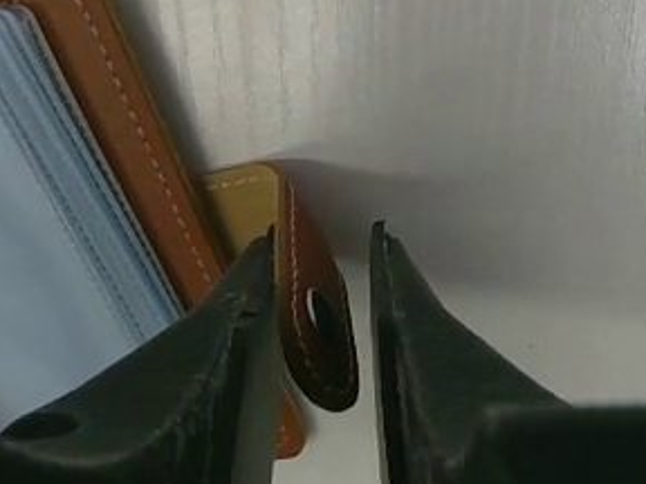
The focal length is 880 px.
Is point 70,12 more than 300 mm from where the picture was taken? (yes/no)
no

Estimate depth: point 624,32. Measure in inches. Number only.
4.9

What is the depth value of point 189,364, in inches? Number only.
3.7

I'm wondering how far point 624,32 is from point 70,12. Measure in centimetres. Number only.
8.5

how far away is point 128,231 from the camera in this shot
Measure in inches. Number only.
6.0

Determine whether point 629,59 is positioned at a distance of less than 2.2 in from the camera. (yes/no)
no

